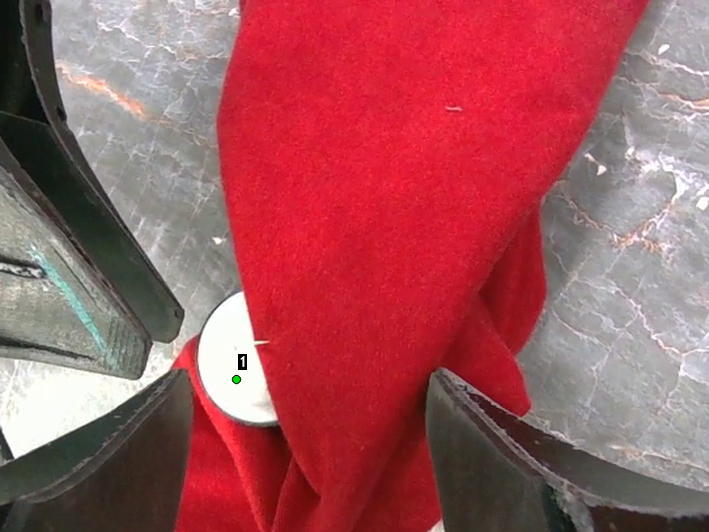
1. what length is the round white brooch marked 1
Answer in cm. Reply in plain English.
A ruler laid along the round white brooch marked 1 would read about 3.7 cm.
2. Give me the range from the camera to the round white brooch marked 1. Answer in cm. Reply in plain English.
The depth of the round white brooch marked 1 is 16.9 cm.
